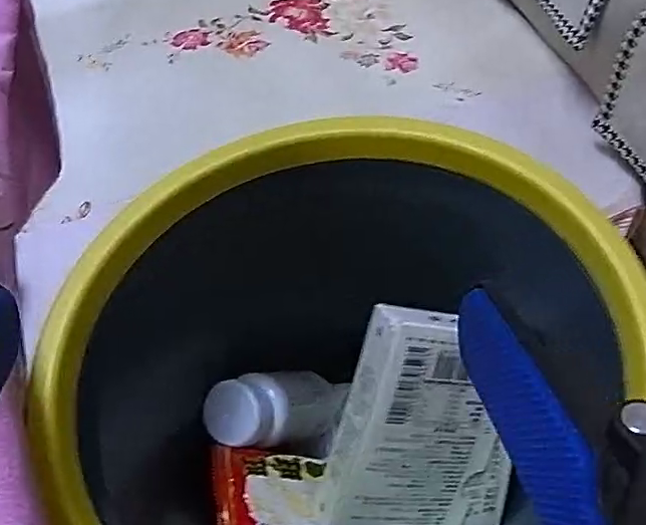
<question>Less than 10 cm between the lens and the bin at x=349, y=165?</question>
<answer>no</answer>
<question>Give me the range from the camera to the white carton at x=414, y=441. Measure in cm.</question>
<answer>That's 27.4 cm.</answer>
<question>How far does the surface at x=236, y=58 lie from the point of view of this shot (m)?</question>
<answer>Looks like 1.007 m.</answer>
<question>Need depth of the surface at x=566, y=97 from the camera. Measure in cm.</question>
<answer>I'd estimate 87.6 cm.</answer>
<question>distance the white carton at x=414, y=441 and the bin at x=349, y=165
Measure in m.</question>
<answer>It's about 0.129 m.</answer>
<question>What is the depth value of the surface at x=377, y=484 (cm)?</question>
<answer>Around 27.5 cm.</answer>
